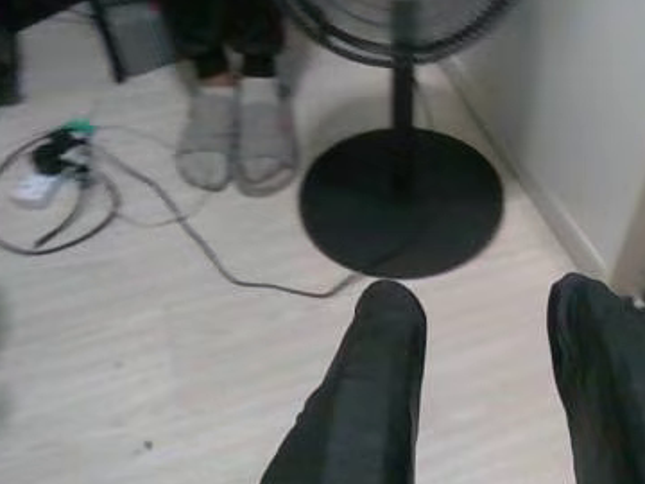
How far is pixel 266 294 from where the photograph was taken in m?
1.08

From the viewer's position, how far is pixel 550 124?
1031 mm

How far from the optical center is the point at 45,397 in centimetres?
98.2

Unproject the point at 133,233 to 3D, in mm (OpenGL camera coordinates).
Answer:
(-289, 12, -1172)

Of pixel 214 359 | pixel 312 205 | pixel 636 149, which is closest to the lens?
pixel 636 149

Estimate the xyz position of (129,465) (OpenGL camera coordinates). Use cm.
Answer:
(-23.1, -27.0, -91.7)

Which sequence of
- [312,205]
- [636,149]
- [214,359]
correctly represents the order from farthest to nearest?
[312,205] → [214,359] → [636,149]

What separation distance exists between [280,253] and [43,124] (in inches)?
21.27

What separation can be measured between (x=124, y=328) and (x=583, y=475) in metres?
1.02

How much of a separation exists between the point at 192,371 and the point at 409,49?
19.99 inches

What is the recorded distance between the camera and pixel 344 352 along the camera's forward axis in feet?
0.29

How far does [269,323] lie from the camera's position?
3.442ft

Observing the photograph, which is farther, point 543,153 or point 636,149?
point 543,153

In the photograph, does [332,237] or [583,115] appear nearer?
[583,115]

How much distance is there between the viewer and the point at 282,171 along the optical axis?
123.4 cm

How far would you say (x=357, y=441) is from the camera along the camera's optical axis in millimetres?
68

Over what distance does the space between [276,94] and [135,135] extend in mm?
265

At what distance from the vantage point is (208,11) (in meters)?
1.19

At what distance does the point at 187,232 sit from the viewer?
1.17 metres

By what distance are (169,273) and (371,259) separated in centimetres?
30.0

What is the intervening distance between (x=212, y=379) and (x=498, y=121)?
618 millimetres

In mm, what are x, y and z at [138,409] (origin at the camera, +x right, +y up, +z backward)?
(-233, -215, -969)

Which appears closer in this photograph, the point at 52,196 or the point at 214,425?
the point at 214,425
